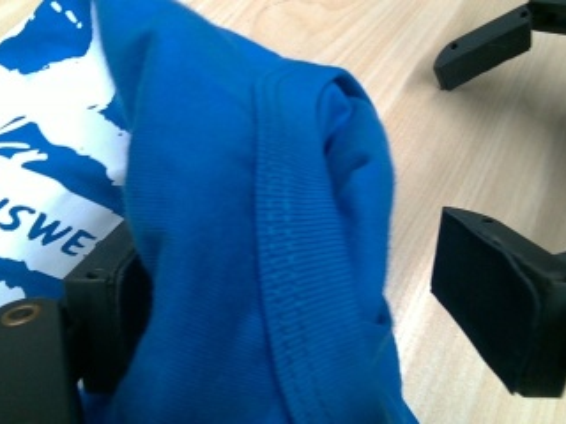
**Question:** The point at [290, 129] is how far from the camera? In cm, please.
**Answer:** 7.9 cm

**Question:** Which sits closer to the camera, the point at [478, 50] or the point at [121, 60], in this frame?
**Answer:** The point at [121, 60]

**Question:** What's the range from the camera to the blue shirt @ [269, 230]? In cm, please.
**Answer:** 6.5 cm

**Question:** For this photo, is the point at [229, 366] or the point at [62, 66] closer to the camera?
**Answer:** The point at [229, 366]

**Question:** What's the distance from my viewpoint to the point at [453, 228]? In cm, please.
**Answer:** 9.1 cm

**Question:** Guess how far the point at [457, 257] is from the lens. In cm, please.
**Answer:** 9.0 cm

**Question:** How distant is the point at [457, 257] from the blue shirt @ [269, 230]? In cm, please.
**Answer:** 5.0 cm

**Question:** From the point at [229, 366], how far is the point at [290, 129]? In cm, please.
**Answer:** 4.6 cm

